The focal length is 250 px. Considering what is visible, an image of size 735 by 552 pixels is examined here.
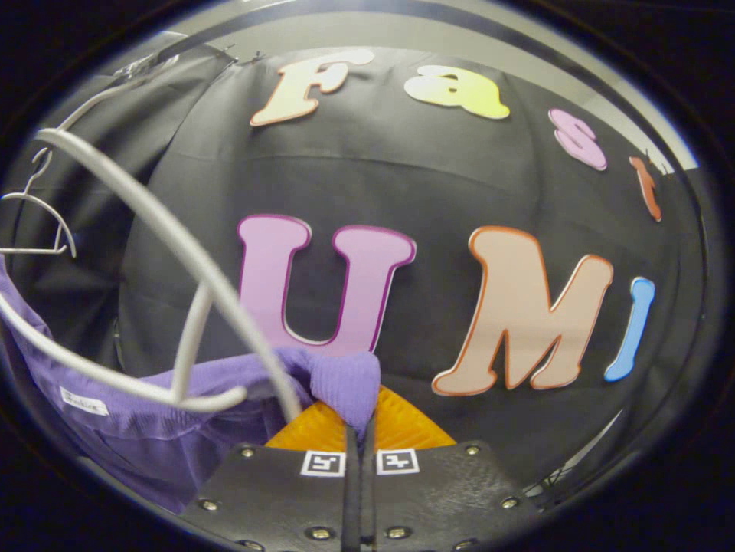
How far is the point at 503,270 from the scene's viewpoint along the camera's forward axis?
0.313 m

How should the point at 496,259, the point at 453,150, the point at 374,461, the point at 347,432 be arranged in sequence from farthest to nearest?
the point at 453,150 → the point at 496,259 → the point at 347,432 → the point at 374,461

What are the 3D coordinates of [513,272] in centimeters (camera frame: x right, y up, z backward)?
(21.4, 0.7, -31.2)

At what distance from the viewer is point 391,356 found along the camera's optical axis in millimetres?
338

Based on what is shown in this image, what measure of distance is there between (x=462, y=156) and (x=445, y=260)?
21.7cm

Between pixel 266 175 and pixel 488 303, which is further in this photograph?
pixel 266 175

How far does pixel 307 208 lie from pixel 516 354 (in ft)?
1.388

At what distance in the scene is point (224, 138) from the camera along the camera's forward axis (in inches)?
15.61

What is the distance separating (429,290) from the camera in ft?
1.109

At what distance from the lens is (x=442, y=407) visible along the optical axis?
325 millimetres

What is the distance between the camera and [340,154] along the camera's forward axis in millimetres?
370

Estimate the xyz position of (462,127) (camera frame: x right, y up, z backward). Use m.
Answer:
(0.184, 0.323, -0.362)

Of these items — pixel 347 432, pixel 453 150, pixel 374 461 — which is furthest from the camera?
pixel 453 150

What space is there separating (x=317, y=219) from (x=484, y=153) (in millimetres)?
326

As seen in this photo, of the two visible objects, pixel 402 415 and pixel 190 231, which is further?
pixel 190 231

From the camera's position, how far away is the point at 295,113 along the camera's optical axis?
38.9 cm

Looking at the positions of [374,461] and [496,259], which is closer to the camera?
[374,461]

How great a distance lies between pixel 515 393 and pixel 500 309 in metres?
0.178

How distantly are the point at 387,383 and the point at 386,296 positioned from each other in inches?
6.01

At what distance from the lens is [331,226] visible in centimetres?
36.3

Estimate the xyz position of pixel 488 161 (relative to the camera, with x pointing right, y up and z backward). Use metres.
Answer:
(0.213, 0.229, -0.348)

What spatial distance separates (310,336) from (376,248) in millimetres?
186

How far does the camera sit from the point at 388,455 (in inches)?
2.36
